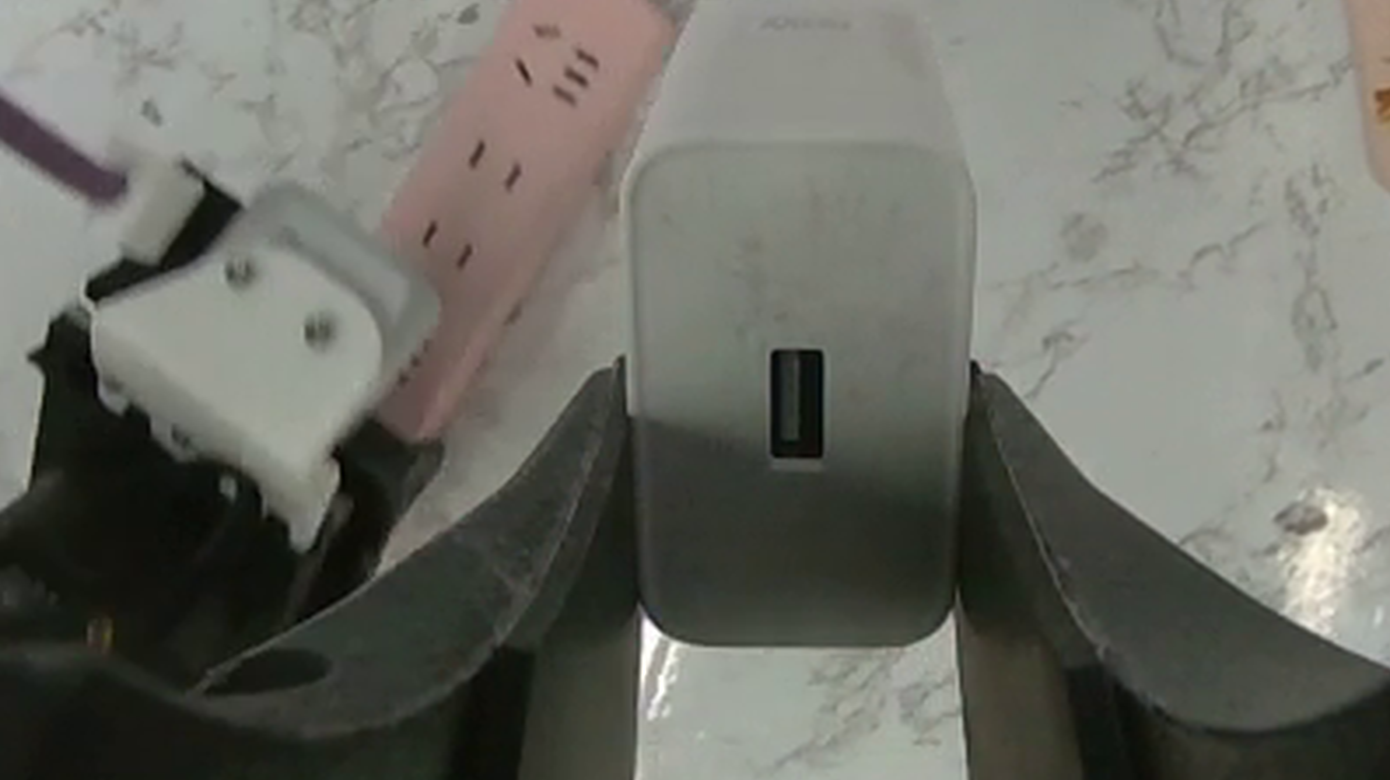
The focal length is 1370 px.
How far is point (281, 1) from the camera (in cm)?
46.5
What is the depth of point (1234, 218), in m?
0.377
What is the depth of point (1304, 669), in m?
0.073
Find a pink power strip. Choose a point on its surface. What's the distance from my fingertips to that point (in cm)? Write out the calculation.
Where the fingertips would meet: pixel (805, 407), depth ≈ 14.9 cm
Pink power strip: pixel (537, 117), depth ≈ 40.5 cm
Forward = object depth - fingertip depth = 40.5 - 14.9 = 25.6 cm
Right of the fingertips ≈ -8.3 cm
Down from the fingertips ≈ -5.0 cm
Straight-line distance = √(forward² + right² + down²) = √(25.6² + (-8.3)² + (-5.0)²) = 27.4 cm
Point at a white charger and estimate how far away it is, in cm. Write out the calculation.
Location: (803, 211)
Edge pixels: (631, 321), (971, 321)
Apparent span = 971 - 631 = 340 px
Real span ≈ 3.0 cm
Distance = focal length · real span / apparent span = 1370 · 3.0 / 340 = 12.1 cm
